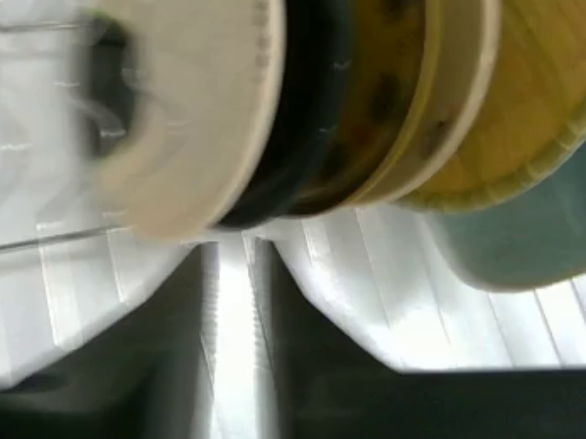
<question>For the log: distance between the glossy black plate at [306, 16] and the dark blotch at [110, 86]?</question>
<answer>approximately 9.7 cm</answer>
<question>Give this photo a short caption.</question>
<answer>Row of colorful dishes seen by a gripper</answer>
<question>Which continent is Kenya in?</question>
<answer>Kenya is in Africa.</answer>
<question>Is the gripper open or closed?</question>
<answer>It looks at least partly open, with a gap between its dark fingers.</answer>
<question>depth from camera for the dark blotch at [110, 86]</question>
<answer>approximately 26.9 cm</answer>
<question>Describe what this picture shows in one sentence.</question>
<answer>A blurry close-up shows several plates or dishes in cream, black, yellow-brown and grey-green standing in a row over a pale, ridged surface, with dark gripper parts at the bottom edge.</answer>
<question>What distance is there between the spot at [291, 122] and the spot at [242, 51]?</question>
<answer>approximately 2.9 cm</answer>
